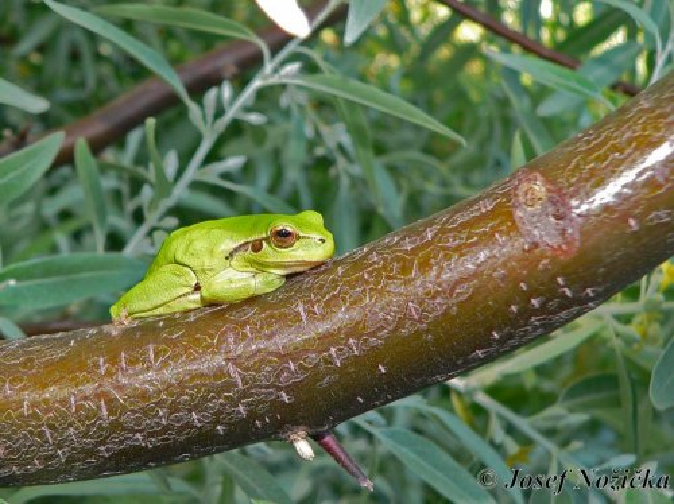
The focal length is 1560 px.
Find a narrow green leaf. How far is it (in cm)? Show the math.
Position in the image: (372, 100)
Endpoints: (285, 78), (464, 140)
Size in the image = sqrt((464 - 285)**2 + (140 - 78)**2) = 189 px
Actual size ~ 3.8 cm
Distance from the camera = focal length * actual size / size in the image = 1560 * 3.8 / 189 = 31.4 cm
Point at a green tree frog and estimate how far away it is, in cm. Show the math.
Position in the image: (227, 262)
Endpoints: (111, 307), (326, 229)
Size in the image = sqrt((326 - 111)**2 + (307 - 229)**2) = 229 px
Actual size ~ 4.1 cm
Distance from the camera = focal length * actual size / size in the image = 1560 * 4.1 / 229 = 27.9 cm
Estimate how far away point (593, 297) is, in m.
0.212
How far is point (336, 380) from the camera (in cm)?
22.3
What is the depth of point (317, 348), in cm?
22.2
